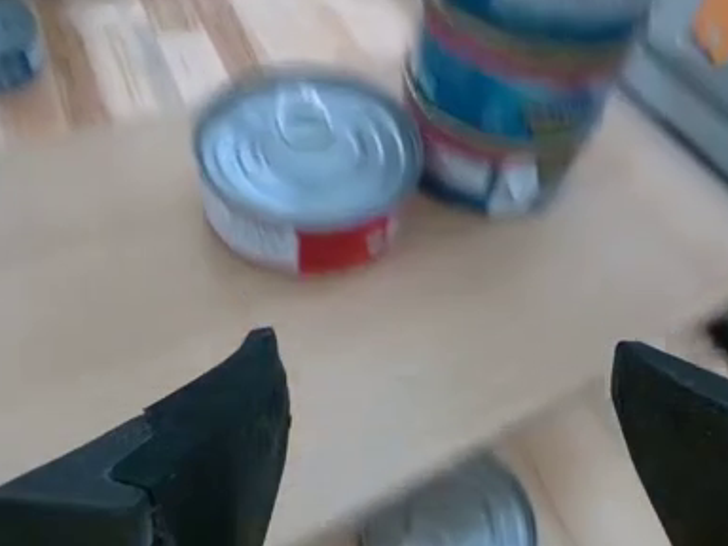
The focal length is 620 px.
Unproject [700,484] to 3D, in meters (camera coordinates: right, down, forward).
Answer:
(0.044, 0.027, 0.077)

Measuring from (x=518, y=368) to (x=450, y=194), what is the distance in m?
0.079

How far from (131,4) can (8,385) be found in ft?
1.611

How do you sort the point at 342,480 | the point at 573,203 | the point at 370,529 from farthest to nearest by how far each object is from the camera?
the point at 370,529 > the point at 573,203 > the point at 342,480

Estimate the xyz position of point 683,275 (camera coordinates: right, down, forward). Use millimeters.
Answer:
(137, 1, 255)

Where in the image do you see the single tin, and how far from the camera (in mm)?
[308, 160], 232 mm

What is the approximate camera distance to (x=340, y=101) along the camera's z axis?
25.1 cm

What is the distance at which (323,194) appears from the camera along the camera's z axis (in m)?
0.223

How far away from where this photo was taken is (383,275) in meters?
0.238

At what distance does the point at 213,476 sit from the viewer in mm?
73

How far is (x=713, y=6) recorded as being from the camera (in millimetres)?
2184

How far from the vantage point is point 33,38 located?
49.1cm

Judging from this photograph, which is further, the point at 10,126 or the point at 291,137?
the point at 10,126

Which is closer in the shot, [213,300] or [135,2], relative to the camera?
[213,300]

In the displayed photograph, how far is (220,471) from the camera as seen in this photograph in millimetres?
75

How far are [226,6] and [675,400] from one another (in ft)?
2.006

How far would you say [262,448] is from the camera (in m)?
0.089

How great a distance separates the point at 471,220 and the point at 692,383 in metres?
0.182
